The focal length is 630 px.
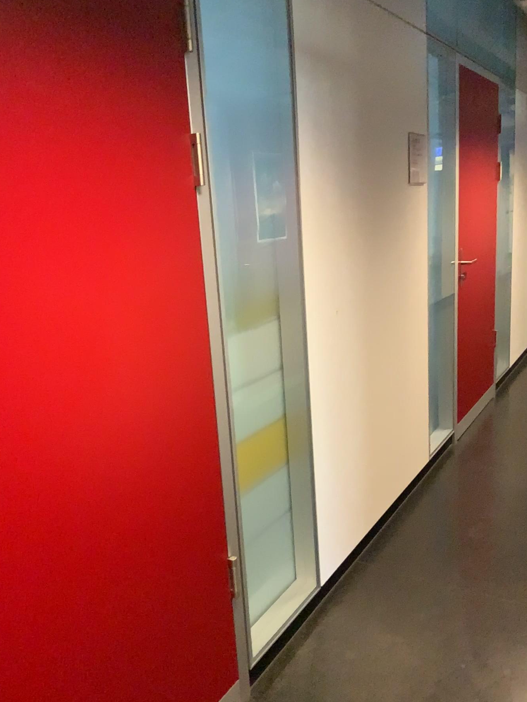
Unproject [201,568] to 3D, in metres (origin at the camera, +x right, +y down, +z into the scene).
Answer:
(-0.17, 0.58, 1.69)

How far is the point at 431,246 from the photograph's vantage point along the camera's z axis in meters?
3.18

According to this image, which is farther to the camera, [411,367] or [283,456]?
[411,367]

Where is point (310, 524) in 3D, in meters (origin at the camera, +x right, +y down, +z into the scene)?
(0.17, 0.62, 2.25)

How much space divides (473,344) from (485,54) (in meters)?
1.74

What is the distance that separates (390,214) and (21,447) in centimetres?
197

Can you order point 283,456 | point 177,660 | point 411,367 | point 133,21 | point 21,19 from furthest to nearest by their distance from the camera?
point 411,367, point 283,456, point 177,660, point 133,21, point 21,19

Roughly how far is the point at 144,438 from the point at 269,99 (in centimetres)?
111

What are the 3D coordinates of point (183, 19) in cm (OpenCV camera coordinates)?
(-18, -77, 145)

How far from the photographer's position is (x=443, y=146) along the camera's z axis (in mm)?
3217

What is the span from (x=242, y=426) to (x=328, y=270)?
0.62 meters

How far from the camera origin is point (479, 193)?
382 cm

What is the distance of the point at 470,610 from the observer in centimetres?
222

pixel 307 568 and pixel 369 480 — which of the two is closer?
pixel 307 568

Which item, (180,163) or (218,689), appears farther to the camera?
(218,689)

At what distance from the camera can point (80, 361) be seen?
4.17 feet

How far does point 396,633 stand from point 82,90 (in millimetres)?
1901

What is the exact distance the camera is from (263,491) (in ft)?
7.06

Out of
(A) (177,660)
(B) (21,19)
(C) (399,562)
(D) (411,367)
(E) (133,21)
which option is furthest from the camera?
(D) (411,367)

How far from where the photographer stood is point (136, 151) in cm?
136

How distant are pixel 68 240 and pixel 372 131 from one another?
160 centimetres

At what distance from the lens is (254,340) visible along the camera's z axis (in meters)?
2.03

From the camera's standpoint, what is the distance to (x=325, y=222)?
2.15 m
